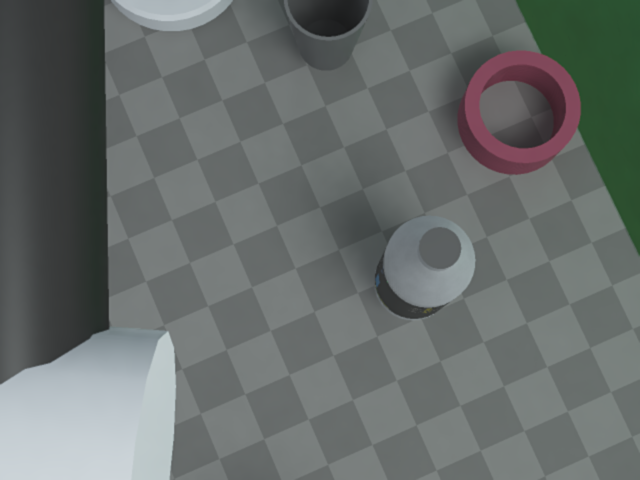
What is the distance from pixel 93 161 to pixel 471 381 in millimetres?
622

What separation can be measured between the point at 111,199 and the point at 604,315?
1.492ft

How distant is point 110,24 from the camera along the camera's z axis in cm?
99.8

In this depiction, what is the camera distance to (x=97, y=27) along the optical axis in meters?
0.393

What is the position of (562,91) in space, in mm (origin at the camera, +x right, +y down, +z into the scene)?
(213, -130, 943)

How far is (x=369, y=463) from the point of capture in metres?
0.939

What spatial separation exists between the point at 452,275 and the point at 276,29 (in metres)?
0.333

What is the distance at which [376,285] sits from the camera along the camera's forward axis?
934mm

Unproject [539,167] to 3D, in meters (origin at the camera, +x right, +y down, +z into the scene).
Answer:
(0.198, -0.065, 0.972)

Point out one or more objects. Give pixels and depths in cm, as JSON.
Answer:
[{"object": "bottle", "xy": [424, 267], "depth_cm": 78.1}]

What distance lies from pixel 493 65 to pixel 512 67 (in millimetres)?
19

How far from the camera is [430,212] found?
97.4cm

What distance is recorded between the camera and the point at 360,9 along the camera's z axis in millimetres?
928

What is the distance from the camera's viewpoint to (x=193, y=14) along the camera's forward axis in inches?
38.05

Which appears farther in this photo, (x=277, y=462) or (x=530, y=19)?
(x=530, y=19)

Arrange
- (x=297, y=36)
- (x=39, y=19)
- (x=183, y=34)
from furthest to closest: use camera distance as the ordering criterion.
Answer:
(x=183, y=34), (x=297, y=36), (x=39, y=19)

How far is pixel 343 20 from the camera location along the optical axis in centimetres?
98.6

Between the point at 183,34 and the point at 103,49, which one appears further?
the point at 183,34
